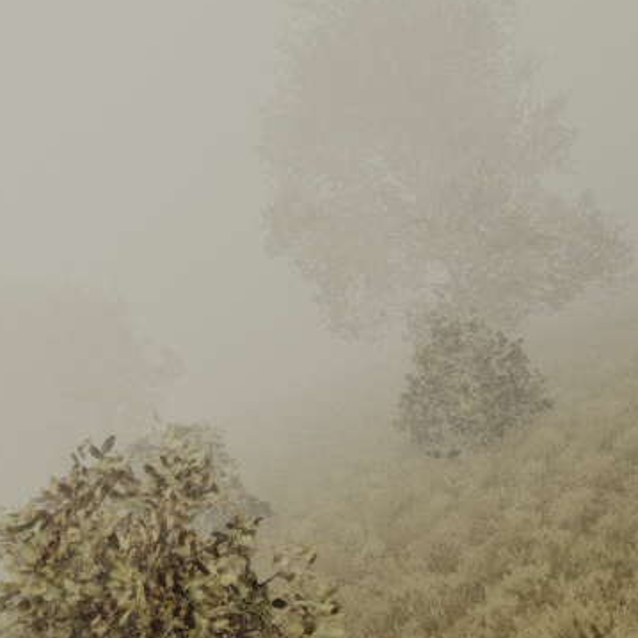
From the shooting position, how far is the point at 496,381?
1439 centimetres

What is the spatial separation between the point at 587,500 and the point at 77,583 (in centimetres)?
786

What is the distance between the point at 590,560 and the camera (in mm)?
6936

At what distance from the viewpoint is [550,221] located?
2420 cm

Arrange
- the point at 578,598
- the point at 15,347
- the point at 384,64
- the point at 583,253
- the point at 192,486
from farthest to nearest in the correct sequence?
the point at 15,347, the point at 583,253, the point at 384,64, the point at 578,598, the point at 192,486

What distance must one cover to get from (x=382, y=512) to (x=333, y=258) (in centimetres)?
1555

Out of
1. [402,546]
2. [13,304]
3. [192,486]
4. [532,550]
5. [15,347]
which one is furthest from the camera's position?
[13,304]

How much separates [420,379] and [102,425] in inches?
845

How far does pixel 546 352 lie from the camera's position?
82.7 ft

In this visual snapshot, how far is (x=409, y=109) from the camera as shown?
23.9 metres

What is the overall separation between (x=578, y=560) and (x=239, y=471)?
53.4 feet

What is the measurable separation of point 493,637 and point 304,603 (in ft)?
9.70

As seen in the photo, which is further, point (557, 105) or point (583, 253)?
point (557, 105)

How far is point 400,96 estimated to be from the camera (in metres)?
23.5

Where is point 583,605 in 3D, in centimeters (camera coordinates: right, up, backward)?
(295, -326, -646)

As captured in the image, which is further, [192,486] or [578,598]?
[578,598]

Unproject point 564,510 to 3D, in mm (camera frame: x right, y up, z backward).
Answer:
(3626, -2941, -8761)

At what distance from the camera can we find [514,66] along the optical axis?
28229 mm

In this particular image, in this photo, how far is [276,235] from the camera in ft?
84.8

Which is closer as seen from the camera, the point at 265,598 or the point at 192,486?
the point at 265,598

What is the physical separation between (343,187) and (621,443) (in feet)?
66.5
